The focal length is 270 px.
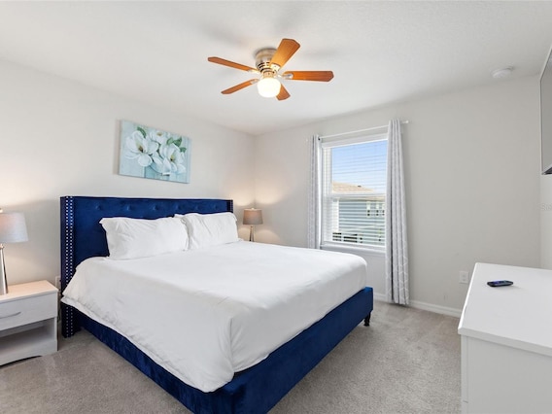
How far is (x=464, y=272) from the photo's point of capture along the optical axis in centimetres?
303

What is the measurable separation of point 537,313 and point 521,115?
2.46 m

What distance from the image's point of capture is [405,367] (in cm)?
207

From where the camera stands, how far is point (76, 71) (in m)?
2.49

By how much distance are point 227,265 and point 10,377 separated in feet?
5.47

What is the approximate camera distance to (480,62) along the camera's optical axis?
8.02 feet

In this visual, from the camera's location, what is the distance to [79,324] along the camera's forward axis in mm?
2448

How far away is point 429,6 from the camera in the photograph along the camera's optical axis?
1755 millimetres

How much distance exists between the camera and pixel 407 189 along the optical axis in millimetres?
3371

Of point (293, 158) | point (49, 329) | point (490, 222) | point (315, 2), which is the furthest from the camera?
point (293, 158)

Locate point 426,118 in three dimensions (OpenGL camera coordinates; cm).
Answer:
(175, 104, -325)

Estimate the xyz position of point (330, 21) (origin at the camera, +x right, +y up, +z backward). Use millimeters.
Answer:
(372, 1272, -1874)

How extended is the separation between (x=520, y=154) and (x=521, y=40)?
3.67 feet

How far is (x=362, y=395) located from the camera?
1.76 meters

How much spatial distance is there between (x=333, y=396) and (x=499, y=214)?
2.48 m

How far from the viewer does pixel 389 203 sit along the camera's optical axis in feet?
11.2

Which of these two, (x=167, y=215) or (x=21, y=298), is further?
(x=167, y=215)

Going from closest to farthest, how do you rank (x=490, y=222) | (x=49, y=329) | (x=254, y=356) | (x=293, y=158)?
(x=254, y=356), (x=49, y=329), (x=490, y=222), (x=293, y=158)

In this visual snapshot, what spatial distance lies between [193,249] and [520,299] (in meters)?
2.69

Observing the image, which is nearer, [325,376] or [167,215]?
[325,376]

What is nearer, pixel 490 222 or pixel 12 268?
pixel 12 268

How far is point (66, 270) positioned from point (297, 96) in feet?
9.77

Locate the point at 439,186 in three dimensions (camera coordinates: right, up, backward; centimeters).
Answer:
(186, 24, -317)
